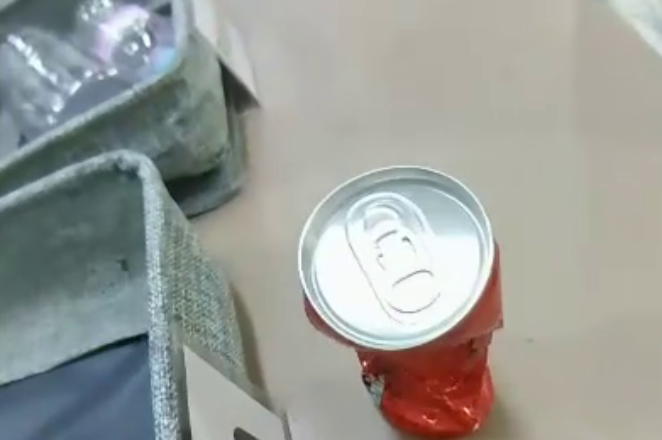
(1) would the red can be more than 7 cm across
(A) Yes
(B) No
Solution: (B)
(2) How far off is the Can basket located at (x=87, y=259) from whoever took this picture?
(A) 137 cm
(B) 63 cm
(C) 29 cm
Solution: (C)
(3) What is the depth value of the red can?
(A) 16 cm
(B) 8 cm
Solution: (A)
